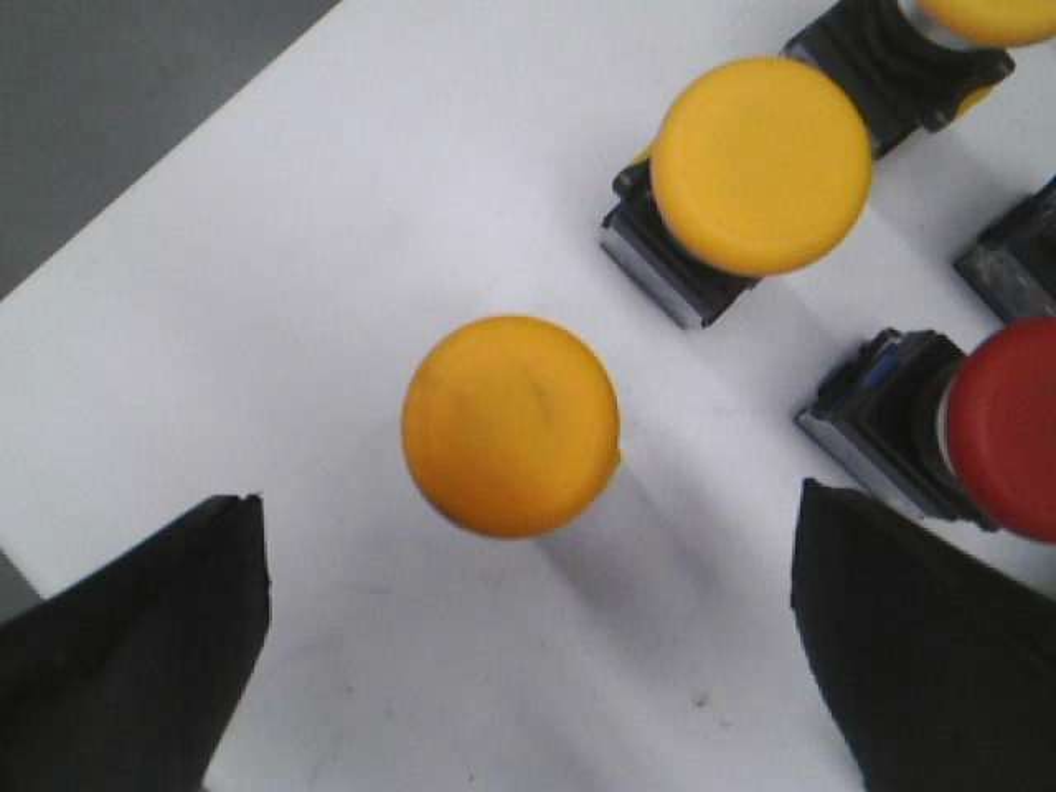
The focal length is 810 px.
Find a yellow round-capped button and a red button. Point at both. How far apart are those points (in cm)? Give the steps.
Yellow round-capped button: pixel (761, 165), depth ≈ 14.1 cm
Red button: pixel (1002, 395), depth ≈ 13.9 cm
Offset in the image plane ≈ 5.7 cm
Depth offset = 14.1 - 13.9 = 0.2 cm
Total distance = √(offset in the image plane² + depth offset²) = √(5.7² + 0.2²) = 5.7 cm
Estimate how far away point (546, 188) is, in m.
0.22
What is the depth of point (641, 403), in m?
0.21
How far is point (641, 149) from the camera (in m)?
0.22
